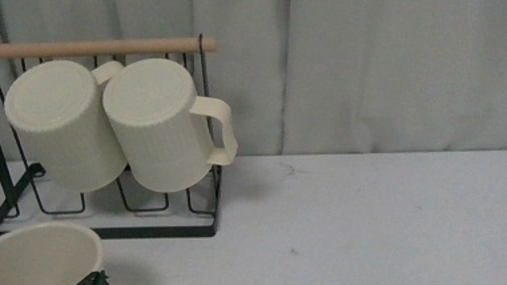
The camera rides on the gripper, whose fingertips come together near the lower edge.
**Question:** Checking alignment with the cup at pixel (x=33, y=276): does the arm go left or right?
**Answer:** Looks like left.

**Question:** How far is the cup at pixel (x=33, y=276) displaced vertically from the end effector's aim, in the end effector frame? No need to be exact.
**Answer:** That's 9 inches down, gripper frame.

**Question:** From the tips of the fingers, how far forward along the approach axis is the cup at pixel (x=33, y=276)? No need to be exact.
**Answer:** 9 inches ahead.

